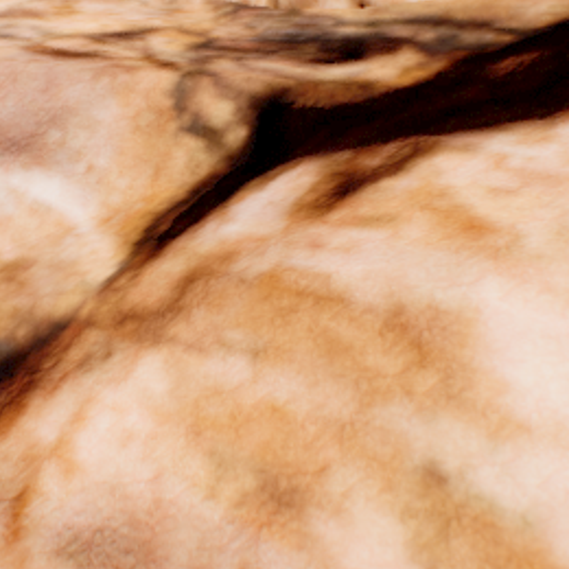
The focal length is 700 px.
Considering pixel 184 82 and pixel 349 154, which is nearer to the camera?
pixel 349 154

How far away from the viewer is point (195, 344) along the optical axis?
2657mm

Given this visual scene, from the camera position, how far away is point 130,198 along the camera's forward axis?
12.3 feet

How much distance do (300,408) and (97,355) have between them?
2.95 ft

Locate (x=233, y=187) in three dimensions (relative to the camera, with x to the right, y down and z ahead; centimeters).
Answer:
(-27, -50, 350)

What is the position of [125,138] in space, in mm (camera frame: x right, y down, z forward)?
(-906, -832, 3828)

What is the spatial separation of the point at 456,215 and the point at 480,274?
0.34 metres

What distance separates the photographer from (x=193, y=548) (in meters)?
2.27

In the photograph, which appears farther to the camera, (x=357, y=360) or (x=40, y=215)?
(x=40, y=215)

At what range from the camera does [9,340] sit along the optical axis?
3067 mm

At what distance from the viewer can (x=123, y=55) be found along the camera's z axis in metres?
4.17

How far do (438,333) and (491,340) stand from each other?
15cm

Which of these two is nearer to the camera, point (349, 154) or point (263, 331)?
point (263, 331)

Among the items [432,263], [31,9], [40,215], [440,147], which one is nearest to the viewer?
[432,263]

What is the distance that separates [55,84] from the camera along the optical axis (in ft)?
12.9

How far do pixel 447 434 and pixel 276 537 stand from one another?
23.6 inches

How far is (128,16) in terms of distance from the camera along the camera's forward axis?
503cm

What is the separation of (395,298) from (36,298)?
1675mm

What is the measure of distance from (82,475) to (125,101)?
7.34 ft

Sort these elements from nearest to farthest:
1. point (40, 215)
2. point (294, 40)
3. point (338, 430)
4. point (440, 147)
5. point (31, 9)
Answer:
point (338, 430)
point (440, 147)
point (40, 215)
point (294, 40)
point (31, 9)

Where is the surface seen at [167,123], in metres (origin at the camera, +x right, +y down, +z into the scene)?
(-0.66, -0.91, 3.82)

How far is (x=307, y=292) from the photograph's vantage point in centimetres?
263

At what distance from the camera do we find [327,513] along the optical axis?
2.28 meters
